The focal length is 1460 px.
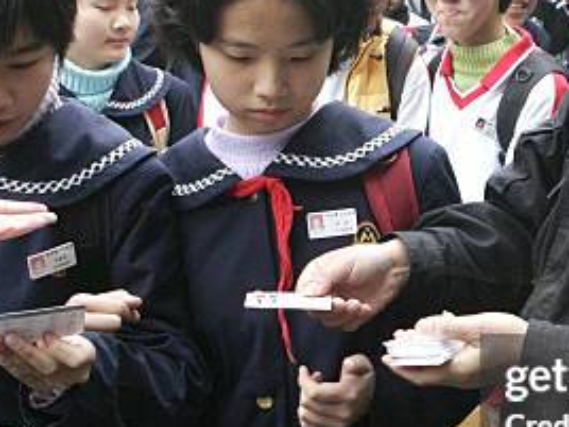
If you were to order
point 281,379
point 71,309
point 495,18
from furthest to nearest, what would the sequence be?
point 495,18 → point 281,379 → point 71,309

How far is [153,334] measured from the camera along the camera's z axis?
7.12 ft

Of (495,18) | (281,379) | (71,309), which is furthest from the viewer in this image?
(495,18)

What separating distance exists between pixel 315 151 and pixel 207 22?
0.26 m

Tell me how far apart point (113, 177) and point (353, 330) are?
0.42 metres

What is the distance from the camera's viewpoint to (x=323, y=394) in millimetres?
2039

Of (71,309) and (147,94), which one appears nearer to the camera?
(71,309)

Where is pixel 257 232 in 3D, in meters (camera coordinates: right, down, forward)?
(-0.04, 0.03, 2.23)

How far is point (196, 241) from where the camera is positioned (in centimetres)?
226

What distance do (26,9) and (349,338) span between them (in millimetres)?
682

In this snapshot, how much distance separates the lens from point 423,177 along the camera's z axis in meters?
2.30

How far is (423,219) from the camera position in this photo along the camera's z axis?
228 centimetres

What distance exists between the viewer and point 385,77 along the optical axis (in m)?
4.37

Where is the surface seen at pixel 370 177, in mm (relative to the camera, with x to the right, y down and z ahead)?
(134, -56, 2265)

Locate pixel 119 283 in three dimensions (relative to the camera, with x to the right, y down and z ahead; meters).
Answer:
(-0.24, 0.10, 2.17)

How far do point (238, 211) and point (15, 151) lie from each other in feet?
1.13

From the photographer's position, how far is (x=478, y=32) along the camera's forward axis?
4.34m

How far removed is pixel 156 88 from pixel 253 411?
232 cm

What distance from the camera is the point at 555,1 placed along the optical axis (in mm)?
8703

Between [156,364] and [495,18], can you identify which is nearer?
[156,364]

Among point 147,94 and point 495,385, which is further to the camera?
point 147,94

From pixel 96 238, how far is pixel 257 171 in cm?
28

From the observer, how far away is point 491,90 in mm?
4167
